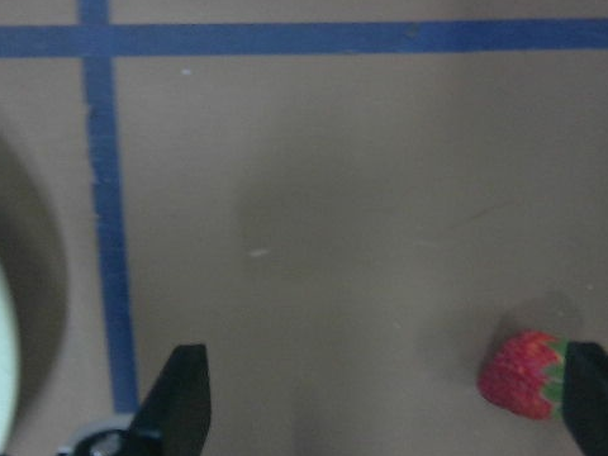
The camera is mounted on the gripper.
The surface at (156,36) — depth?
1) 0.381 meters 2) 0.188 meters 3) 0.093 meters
2

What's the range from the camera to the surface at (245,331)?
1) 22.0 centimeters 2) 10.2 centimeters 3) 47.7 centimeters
1

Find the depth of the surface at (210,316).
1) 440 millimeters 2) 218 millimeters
2

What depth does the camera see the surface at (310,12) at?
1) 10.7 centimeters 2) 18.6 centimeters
2

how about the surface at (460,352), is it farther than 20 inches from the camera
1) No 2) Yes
1

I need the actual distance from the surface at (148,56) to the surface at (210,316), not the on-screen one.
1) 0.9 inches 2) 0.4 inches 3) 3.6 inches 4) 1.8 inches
3

